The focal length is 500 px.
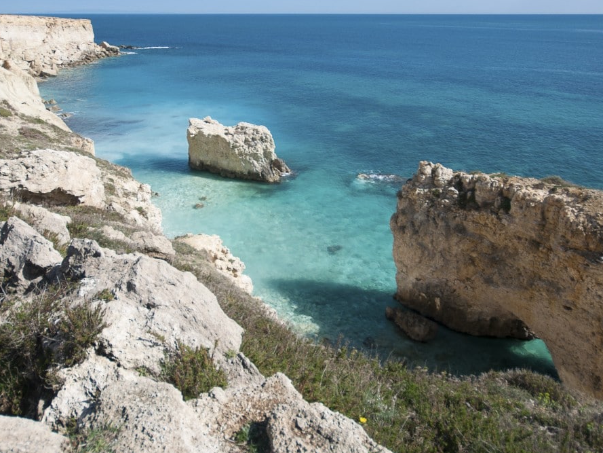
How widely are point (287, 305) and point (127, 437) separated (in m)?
13.4

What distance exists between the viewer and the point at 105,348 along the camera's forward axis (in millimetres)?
5672

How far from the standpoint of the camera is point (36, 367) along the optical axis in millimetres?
5566

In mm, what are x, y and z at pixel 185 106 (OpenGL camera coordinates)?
(-11053, 11470, -47072)

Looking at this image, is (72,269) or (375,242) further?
(375,242)

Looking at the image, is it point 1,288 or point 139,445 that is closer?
point 139,445

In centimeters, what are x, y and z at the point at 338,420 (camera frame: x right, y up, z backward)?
(36, -186, -506)

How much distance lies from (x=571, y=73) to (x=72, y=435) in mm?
78560

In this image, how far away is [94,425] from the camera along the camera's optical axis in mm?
4657

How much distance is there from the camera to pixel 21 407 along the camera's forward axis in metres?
5.41

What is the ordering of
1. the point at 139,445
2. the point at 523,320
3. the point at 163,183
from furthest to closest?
the point at 163,183 → the point at 523,320 → the point at 139,445

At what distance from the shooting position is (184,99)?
50478mm

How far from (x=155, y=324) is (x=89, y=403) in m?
1.34

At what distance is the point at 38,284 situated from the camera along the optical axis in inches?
295

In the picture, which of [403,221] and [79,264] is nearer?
[79,264]

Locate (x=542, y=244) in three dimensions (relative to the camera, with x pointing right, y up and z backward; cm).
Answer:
(631, -44, -1316)

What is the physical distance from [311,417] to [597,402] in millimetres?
5987

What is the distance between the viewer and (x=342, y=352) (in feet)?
28.3

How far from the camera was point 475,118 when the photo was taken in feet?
139

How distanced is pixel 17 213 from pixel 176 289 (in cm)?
595

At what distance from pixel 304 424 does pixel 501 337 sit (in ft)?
44.4

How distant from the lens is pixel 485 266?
14.9 metres

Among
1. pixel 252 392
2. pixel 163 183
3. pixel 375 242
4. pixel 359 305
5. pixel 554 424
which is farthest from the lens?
pixel 163 183
